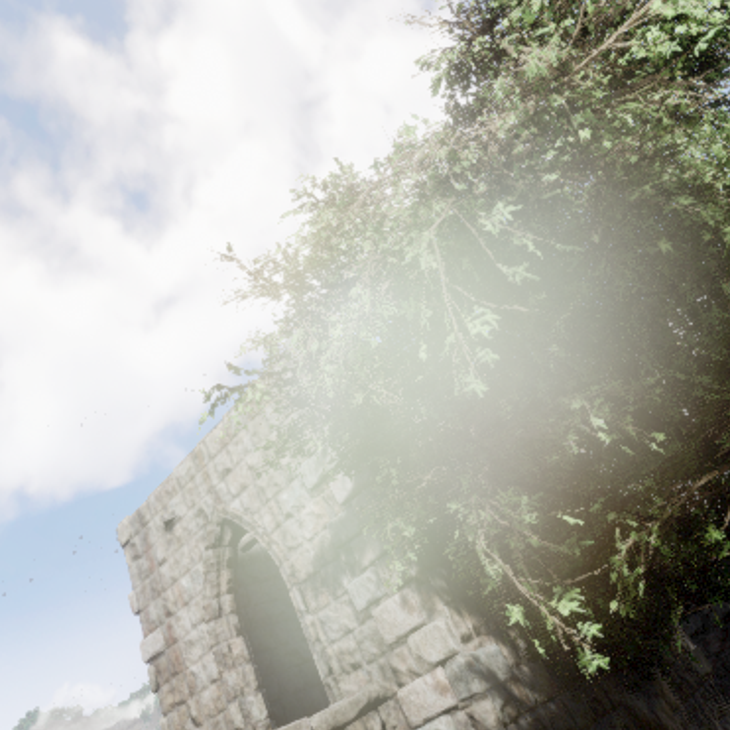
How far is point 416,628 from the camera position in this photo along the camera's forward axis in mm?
7633

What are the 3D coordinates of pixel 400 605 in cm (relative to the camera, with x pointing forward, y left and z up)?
(776, -35, -279)

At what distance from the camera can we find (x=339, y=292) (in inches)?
293

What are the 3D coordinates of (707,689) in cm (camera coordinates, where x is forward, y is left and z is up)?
(1063, -508, -486)

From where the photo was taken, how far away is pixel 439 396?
6721 mm

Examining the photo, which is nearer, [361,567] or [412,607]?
[412,607]

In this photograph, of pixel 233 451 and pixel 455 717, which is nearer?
pixel 455 717

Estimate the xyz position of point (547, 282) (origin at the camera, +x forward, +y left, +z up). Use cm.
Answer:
(539, -148, 70)

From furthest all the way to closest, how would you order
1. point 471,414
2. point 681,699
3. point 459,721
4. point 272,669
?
point 272,669
point 681,699
point 459,721
point 471,414

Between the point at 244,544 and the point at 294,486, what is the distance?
4.67 m

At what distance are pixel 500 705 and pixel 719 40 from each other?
24.4ft

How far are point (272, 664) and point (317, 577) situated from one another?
4586 millimetres

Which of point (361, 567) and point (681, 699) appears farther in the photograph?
point (681, 699)

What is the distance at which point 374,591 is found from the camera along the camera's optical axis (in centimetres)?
803

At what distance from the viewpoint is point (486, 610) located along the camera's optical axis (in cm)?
792

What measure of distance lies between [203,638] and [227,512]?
203cm

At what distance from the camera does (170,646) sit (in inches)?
418

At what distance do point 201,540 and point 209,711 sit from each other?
2.45 meters

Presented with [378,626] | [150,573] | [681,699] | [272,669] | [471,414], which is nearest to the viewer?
[471,414]

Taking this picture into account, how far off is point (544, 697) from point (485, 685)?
3.53 feet

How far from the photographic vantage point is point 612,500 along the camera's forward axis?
6662mm

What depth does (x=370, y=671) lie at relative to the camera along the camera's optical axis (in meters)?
8.01

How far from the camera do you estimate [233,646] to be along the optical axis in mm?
9762
